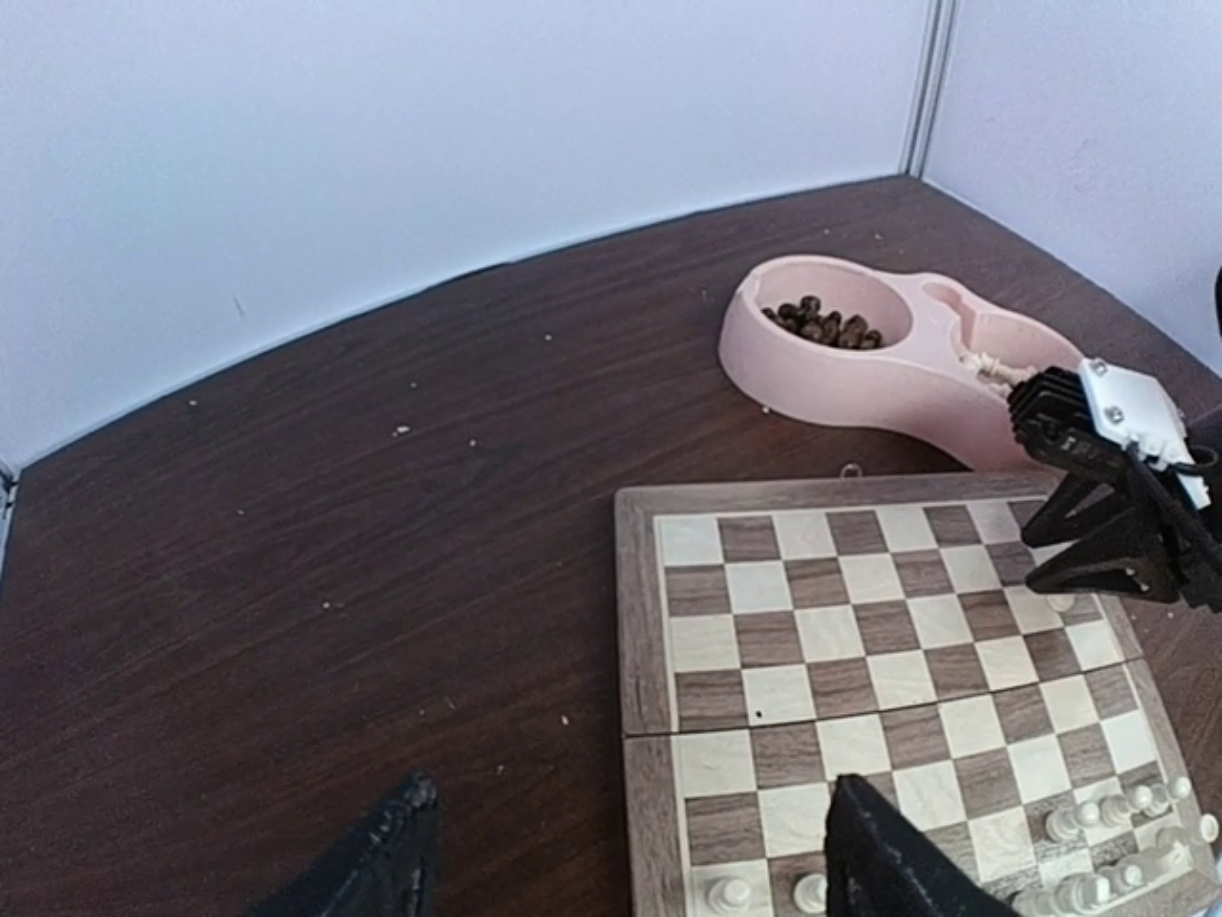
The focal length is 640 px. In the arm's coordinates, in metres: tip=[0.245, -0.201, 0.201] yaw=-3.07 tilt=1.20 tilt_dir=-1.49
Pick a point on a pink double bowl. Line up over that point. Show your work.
Pink double bowl: pixel (909, 386)
Where the gripper would land: (637, 916)
Error right in the picture ≈ 0.181 m
Error up in the picture ≈ 0.298 m
Picture right, in the arm's axes = (cos(yaw), sin(yaw)) = (cos(-3.07), sin(-3.07)) = (-0.997, -0.072)
Picture up, in the arm's axes = (-sin(yaw), cos(yaw)) = (0.072, -0.997)
Move = error right × picture right + error up × picture up = 0.181 × (-0.997, -0.072) + 0.298 × (0.072, -0.997) = (-0.159, -0.310) m
Target = tip + move = (0.245, -0.201) + (-0.159, -0.310) = (0.086, -0.511) m
Distance to move = √((-0.159)² + (-0.310)²) = 0.348 m
Lined up already (within 0.02 m)? 0.348 ≥ 0.02, so no
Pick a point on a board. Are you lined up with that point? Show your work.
Board: pixel (821, 629)
Where the gripper would land: (637, 916)
Error right in the picture ≈ 0.088 m
Error up in the picture ≈ 0.127 m
Picture right, in the arm's axes = (cos(yaw), sin(yaw)) = (cos(-3.07), sin(-3.07)) = (-0.997, -0.072)
Picture up, in the arm's axes = (-sin(yaw), cos(yaw)) = (0.072, -0.997)
Move = error right × picture right + error up × picture up = 0.088 × (-0.997, -0.072) + 0.127 × (0.072, -0.997) = (-0.079, -0.133) m
Target = tip + move = (0.245, -0.201) + (-0.079, -0.133) = (0.166, -0.334) m
Distance to move = √((-0.079)² + (-0.133)²) = 0.155 m
Lined up (within 0.02 m)? 0.155 ≥ 0.02, so no
